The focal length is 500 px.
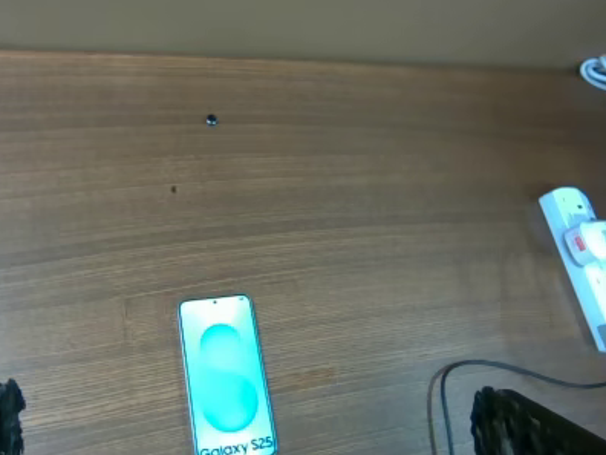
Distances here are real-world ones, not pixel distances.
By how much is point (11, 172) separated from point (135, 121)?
0.133 metres

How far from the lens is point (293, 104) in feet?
1.947

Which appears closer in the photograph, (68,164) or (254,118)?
(68,164)

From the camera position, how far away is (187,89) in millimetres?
550

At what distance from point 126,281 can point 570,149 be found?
0.632 m

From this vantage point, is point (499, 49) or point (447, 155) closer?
point (447, 155)

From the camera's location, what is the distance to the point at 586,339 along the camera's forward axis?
0.604 meters

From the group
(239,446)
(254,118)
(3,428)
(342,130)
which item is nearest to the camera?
(3,428)

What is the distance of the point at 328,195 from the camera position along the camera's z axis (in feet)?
1.833

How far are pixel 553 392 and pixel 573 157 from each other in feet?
1.127

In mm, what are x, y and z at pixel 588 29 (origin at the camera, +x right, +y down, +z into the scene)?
(393, -274, 726)

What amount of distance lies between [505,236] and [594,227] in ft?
0.310

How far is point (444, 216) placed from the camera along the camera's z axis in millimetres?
604

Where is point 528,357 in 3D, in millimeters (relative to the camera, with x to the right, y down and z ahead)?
(246, 143, 565)

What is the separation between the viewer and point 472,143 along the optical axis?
672mm

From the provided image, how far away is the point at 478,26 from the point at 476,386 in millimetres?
445

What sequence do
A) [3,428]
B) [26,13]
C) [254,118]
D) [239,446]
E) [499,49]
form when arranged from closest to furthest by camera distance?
[3,428] → [239,446] → [26,13] → [254,118] → [499,49]

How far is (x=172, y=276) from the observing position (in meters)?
0.459

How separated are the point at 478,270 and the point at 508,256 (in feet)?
0.173

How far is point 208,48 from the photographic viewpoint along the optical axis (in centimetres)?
57.3

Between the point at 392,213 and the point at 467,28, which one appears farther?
the point at 467,28

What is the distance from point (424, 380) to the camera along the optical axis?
508 millimetres

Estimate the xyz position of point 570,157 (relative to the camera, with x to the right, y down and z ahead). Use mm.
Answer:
(370, -98, 727)
